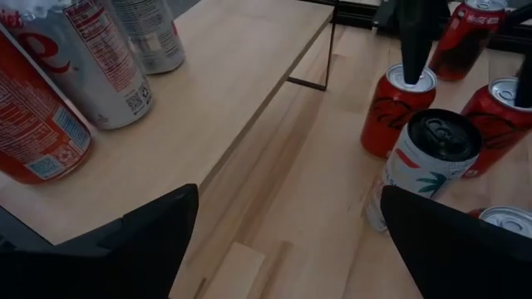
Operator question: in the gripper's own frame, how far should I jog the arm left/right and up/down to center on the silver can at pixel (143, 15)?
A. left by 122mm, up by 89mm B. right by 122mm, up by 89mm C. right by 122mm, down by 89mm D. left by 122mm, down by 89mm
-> A.
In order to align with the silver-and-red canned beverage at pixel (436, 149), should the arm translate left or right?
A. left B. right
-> B.
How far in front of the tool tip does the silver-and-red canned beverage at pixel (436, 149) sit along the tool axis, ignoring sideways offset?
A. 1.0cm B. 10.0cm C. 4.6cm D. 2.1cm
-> B.
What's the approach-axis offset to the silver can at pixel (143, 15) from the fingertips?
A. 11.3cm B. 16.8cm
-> B.
